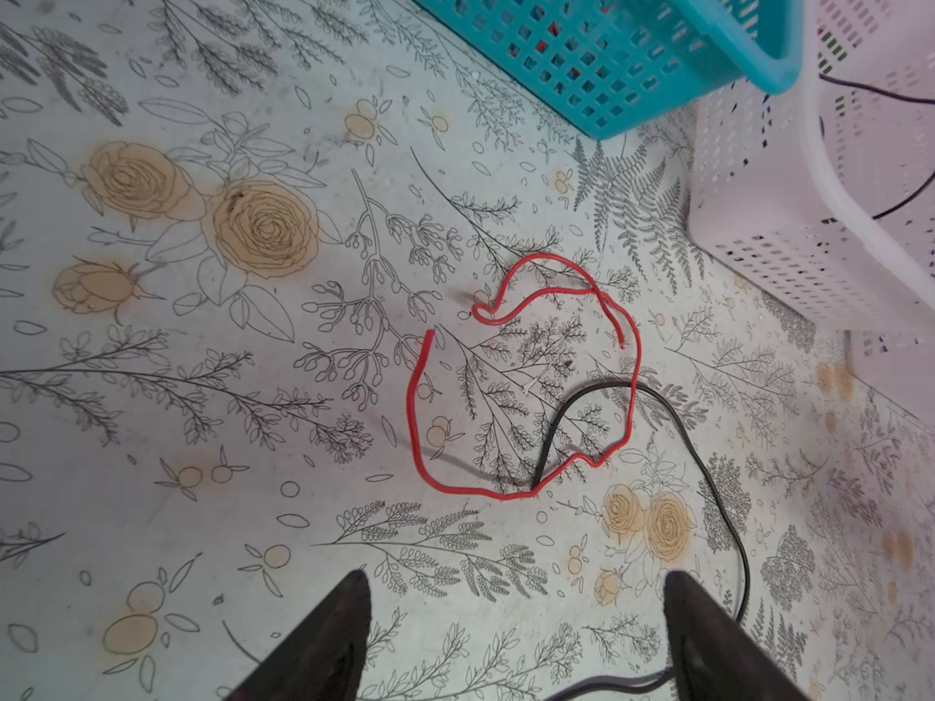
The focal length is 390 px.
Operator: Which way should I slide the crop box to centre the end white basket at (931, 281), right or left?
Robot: right
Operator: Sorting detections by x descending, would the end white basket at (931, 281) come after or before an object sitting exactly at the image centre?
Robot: before
